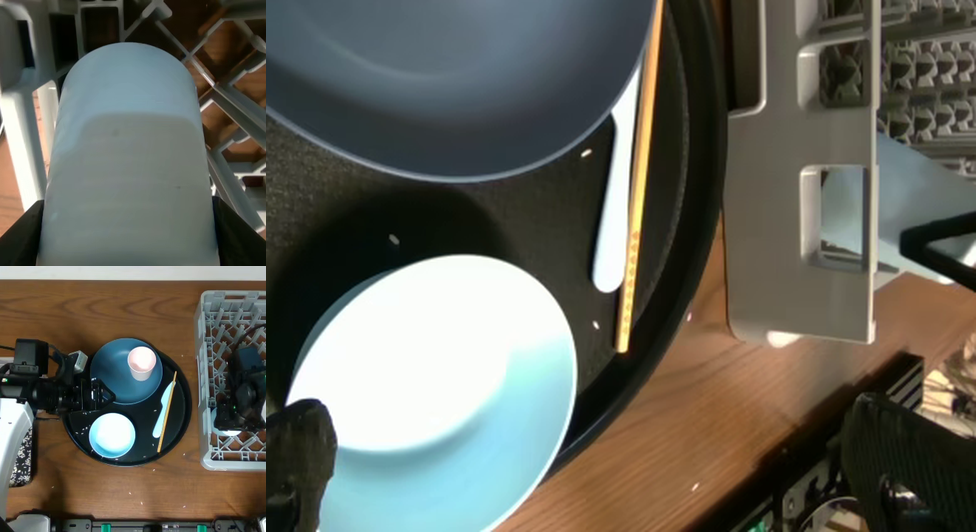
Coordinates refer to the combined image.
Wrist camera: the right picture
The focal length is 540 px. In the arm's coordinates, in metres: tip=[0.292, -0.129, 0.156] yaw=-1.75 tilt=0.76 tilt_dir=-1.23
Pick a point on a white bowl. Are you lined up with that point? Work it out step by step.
White bowl: at (445, 392)
Where the gripper would land if lowered straight down: (366, 298)
Gap right in the image: about 0.046 m
Gap up in the image: about -0.058 m
Image right, in the arm's axes = (cos(yaw), sin(yaw)) = (cos(-1.75), sin(-1.75)) = (-0.178, -0.984)
Image up, in the arm's axes = (-sin(yaw), cos(yaw)) = (0.984, -0.178)
Move = gap right * image right + gap up * image up = 0.046 * (-0.178, -0.984) + (-0.058) * (0.984, -0.178) = (-0.065, -0.035) m
Goal = tip + move = (0.292, -0.129) + (-0.065, -0.035) = (0.227, -0.164) m
Length of the move = sqrt((-0.065)^2 + (-0.035)^2) = 0.074 m
Lined up (within 0.02 m)? 0.074 >= 0.02, so no
